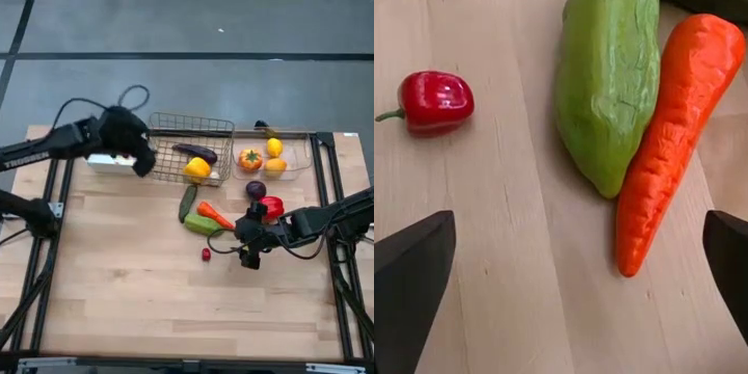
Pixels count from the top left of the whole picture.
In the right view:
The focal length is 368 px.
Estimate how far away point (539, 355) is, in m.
0.169
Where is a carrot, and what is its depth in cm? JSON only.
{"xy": [675, 139], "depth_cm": 17.6}
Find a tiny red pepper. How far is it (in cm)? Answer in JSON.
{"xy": [435, 100], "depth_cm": 17.1}
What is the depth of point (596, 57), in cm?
16.7
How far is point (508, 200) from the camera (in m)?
0.188
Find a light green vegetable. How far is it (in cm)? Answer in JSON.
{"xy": [607, 70], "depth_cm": 16.5}
